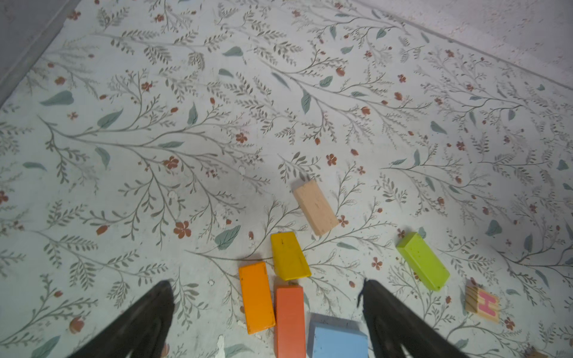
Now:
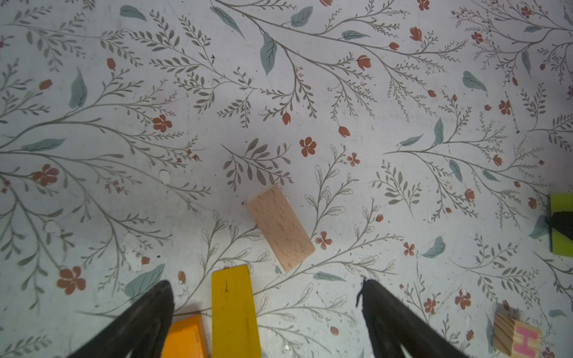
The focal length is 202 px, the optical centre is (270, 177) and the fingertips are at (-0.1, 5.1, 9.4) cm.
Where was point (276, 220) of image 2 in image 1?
[314, 201]
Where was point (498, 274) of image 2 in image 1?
[465, 258]
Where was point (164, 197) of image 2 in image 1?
[241, 183]
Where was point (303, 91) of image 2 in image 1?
[328, 125]
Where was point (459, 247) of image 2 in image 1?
[435, 235]
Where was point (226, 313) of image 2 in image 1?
[284, 254]
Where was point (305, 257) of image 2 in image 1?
[332, 228]
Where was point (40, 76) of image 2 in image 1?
[171, 105]
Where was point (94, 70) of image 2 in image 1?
[202, 103]
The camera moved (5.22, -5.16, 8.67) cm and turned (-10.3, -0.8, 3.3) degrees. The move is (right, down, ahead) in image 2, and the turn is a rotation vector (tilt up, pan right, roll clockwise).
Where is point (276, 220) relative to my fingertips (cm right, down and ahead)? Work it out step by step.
In image 1: (314, 201)
Lens distortion: small
Corrected for the turn = (314, 201) rotated by (10.3, 0.8, -3.3) degrees = (317, 162)
Disparity in y = 162 - 220 = -58 px
Pixels from centre = 162 - 177 = -15 px
Depth = (focal length · move down - pixels from centre · move ahead) / disparity = (202 · (-5.16) - (-15) · 8.67) / (-58) = (-1042.32 - (-130.05)) / (-58) = -912.27 / (-58) = 15.7 cm
Right of the camera = (x - centre x) · depth / focal length = (276 - 270) · 15.7 / 202 = 0.5 cm
Down from the camera = (y - centre y) · depth / focal length = (220 - 177) · 15.7 / 202 = 3.3 cm
Offset = (right, down, depth) - fingertips = (0.5, 3.3, 15.7) - (-0.1, 5.1, 9.4) = (0.6, -1.8, 6.3) cm
Would closing now pinch that exact spot? no
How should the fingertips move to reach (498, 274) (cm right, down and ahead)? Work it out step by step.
In image 1: (465, 258)
Lens distortion: small
Corrected for the turn = (465, 258) rotated by (10.3, 0.8, -3.3) degrees = (464, 208)
Disparity in y = 208 - 274 = -66 px
Pixels from centre = 208 - 177 = 31 px
Depth = (focal length · move down - pixels from centre · move ahead) / disparity = (202 · (-5.16) - 31 · 8.67) / (-66) = (-1042.32 - 268.77) / (-66) = -1311.09 / (-66) = 19.9 cm
Right of the camera ≈ 22.6 cm
Down from the camera ≈ 9.0 cm
Offset = (right, down, depth) - fingertips = (22.6, 9.0, 19.9) - (-0.1, 5.1, 9.4) = (22.7, 3.9, 10.5) cm
Would closing now pinch that exact spot? no
